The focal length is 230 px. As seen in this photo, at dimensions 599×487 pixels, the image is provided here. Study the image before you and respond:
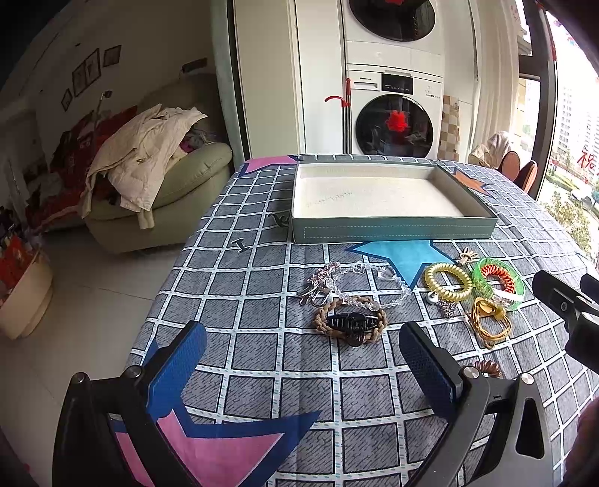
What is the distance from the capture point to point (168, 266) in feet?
3.62

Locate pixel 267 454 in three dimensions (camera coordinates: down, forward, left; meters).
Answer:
(0.132, 0.111, 0.023)

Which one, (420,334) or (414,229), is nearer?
(420,334)

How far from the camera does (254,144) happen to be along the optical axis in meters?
1.08

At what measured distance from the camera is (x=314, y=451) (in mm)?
112

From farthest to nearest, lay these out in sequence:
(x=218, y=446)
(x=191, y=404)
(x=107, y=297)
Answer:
(x=107, y=297)
(x=191, y=404)
(x=218, y=446)

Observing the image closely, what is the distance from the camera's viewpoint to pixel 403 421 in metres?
0.12

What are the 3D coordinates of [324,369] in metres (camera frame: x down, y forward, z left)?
(0.085, 0.159, -0.017)

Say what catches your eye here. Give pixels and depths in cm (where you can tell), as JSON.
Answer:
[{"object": "black hair clip", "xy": [350, 324], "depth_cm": 17.4}, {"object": "teal tray", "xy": [393, 229], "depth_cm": 25.8}, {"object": "crystal chain", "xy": [359, 279]}]

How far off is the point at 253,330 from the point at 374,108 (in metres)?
1.38

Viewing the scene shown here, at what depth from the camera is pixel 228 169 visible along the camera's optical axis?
1127mm

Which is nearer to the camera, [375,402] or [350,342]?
[375,402]

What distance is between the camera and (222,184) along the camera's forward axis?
1040 mm

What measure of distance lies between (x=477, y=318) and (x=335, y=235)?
0.18 m

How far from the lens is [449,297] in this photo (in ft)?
0.63

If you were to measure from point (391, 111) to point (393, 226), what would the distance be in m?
1.24

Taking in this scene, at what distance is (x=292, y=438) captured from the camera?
0.12 m

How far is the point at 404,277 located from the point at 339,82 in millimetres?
1329
